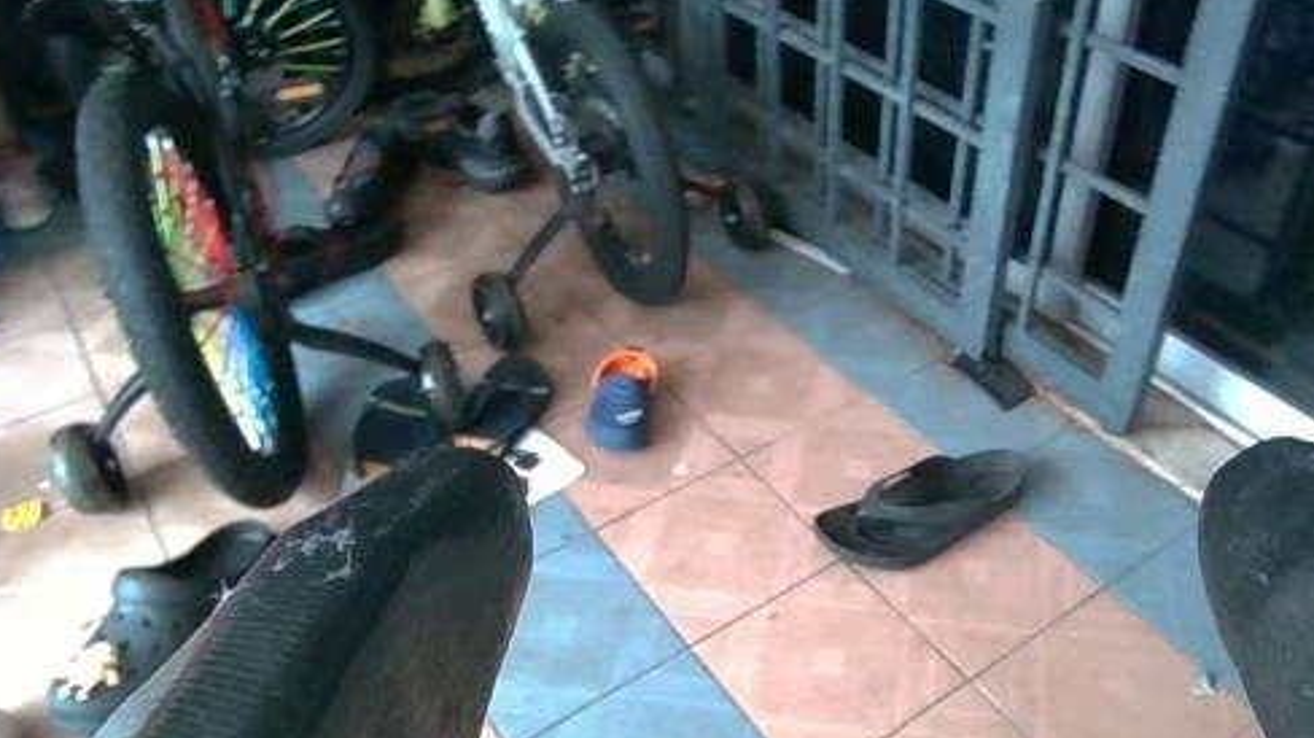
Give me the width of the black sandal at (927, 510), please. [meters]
It measures about 0.099 m.

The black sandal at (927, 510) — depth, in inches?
About 46.6 in.

